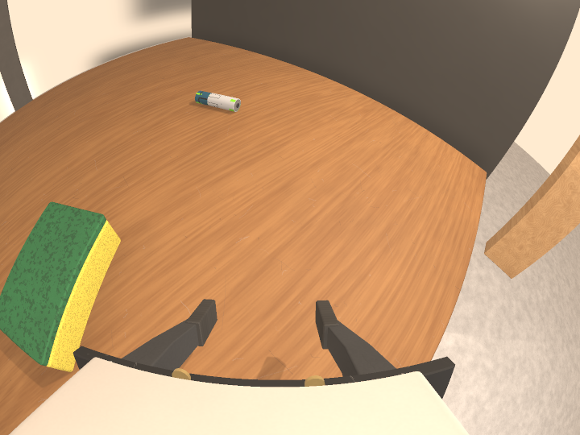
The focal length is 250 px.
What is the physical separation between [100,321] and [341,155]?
27.5cm

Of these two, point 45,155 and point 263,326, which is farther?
point 45,155

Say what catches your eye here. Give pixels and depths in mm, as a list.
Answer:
- battery (217,101): 287 mm
- sponge (56,283): 102 mm

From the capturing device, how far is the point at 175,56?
1.496ft

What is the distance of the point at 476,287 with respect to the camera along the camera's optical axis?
102.0 centimetres

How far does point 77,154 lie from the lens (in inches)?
8.74

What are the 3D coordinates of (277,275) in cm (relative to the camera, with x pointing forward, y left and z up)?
(16.9, 0.9, -4.0)

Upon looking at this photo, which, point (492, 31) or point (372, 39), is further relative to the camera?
point (372, 39)

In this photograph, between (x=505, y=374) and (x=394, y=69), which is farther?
(x=505, y=374)

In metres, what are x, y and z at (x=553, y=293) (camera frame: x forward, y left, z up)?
(1.020, -1.993, -0.575)

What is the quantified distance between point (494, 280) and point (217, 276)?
156.3 centimetres

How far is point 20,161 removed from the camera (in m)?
0.204

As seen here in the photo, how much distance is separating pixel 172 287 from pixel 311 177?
0.513 ft

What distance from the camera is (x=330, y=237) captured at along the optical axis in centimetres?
19.4

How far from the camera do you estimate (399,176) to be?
0.257m

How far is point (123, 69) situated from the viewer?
1.338ft

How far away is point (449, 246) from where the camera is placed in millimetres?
204

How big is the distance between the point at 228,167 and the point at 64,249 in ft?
0.533
